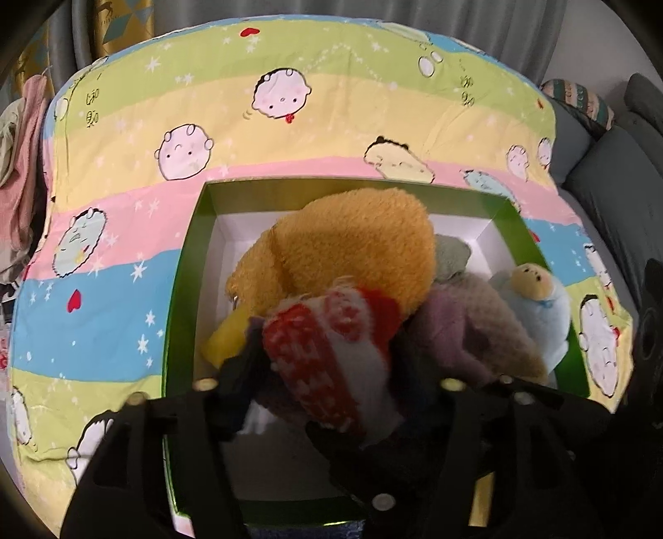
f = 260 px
<question>Give me the depth of the orange plush at (x=352, y=249). Reply in plain English.</question>
<answer>125 mm, roughly.</answer>
<question>I'd like to know which is nearer the camera: the striped cartoon blanket at (x=124, y=207) or the red-and-white knitted sock at (x=332, y=353). Reply in plain English.</question>
<answer>The red-and-white knitted sock, it seems.</answer>
<question>Please tell me the depth of the green box at (x=187, y=290) as seen from the camera. Reply in plain English.</question>
<answer>It's about 125 mm away.</answer>
<question>Camera-to-pale blue doll at (x=539, y=307) range? Reply in plain English.</question>
<answer>Roughly 112 mm.</answer>
<question>So is the purple cloth at (x=452, y=332) further from the camera than 200 mm, would you say?</question>
<answer>Nope</answer>
